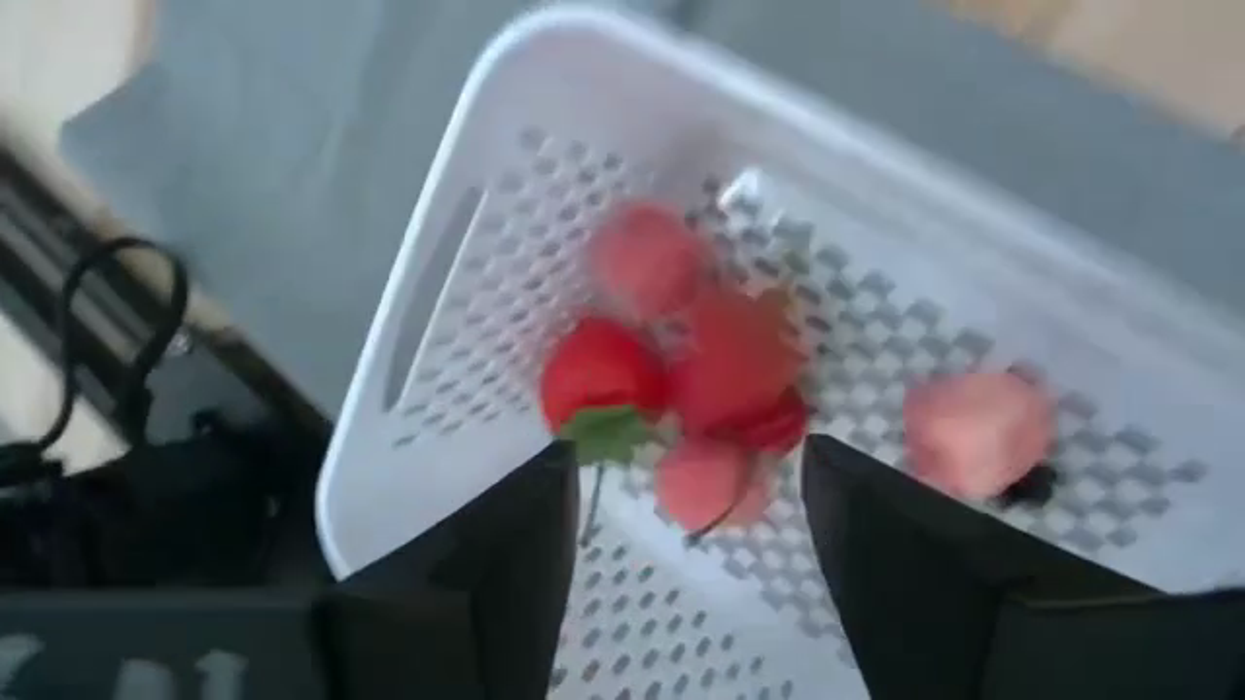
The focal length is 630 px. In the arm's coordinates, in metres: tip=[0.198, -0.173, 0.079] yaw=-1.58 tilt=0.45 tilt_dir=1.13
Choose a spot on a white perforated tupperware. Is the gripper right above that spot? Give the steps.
White perforated tupperware: at (818, 370)
Spot straight below the gripper: (768, 386)
Offset right in the image ≈ 0.011 m
Offset up in the image ≈ 0.002 m
Image right, in the arm's axes = (cos(yaw), sin(yaw)) = (cos(-1.58), sin(-1.58)) = (-0.009, -1.000)
Image up, in the arm's axes = (-sin(yaw), cos(yaw)) = (1.000, -0.009)
Move = offset right × image right + offset up × image up = 0.011 × (-0.009, -1.000) + 0.002 × (1.000, -0.009) = (0.002, -0.011) m
New position = tip + move = (0.198, -0.173) + (0.002, -0.011) = (0.200, -0.184) m
Length of the move = √(0.002² + (-0.011)²) = 0.011 m
Lined up (within 0.02 m)? 0.011 < 0.02, so yes
